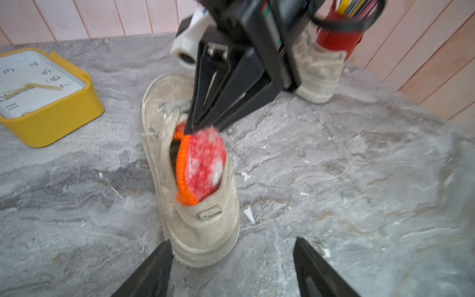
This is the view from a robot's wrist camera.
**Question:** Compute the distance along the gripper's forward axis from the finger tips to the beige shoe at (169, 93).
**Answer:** roughly 7.3 inches

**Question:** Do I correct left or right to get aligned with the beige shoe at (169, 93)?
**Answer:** left

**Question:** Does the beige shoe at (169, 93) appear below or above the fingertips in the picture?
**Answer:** above

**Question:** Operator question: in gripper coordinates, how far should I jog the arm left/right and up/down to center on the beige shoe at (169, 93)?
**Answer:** 3.6 inches left, 2.0 inches up

